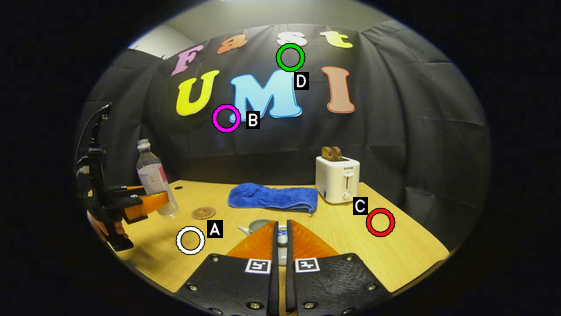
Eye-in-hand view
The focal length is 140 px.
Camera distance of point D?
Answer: 56.5 cm.
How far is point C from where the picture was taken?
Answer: 28.1 cm.
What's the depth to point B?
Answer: 64.9 cm.
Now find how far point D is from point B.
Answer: 53.2 cm.
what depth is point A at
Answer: 24.7 cm.
